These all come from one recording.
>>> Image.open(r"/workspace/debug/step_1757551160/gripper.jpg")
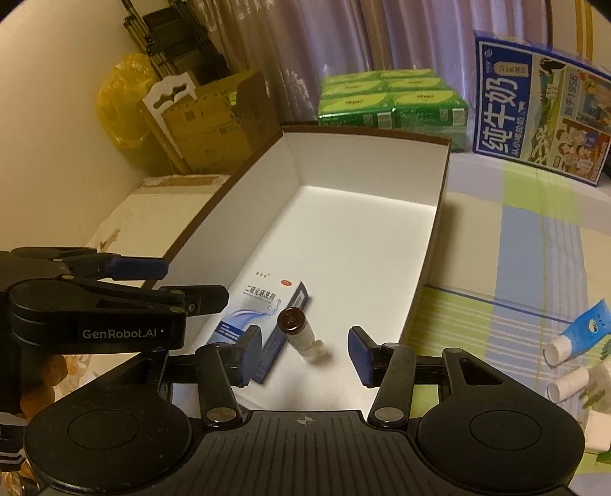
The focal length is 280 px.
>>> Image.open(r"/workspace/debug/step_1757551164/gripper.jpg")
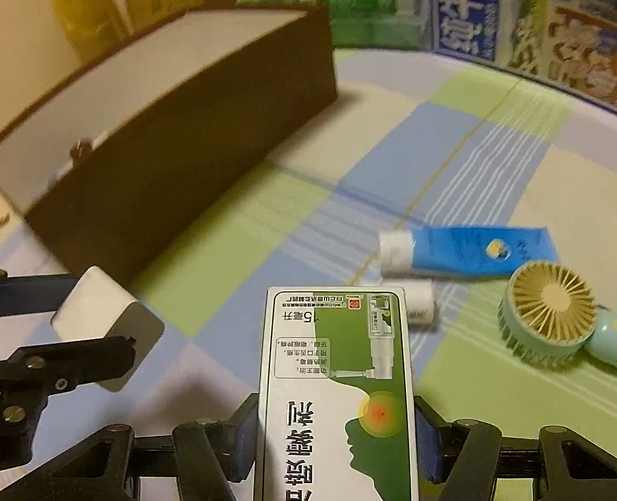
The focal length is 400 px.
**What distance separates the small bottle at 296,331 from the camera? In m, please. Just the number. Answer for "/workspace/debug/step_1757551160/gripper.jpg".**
0.226

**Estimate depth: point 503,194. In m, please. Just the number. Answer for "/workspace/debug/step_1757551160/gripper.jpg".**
0.360

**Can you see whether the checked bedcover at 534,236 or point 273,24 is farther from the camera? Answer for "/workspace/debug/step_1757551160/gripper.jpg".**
point 273,24

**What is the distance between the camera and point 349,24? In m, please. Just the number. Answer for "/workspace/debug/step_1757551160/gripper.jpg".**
1.024

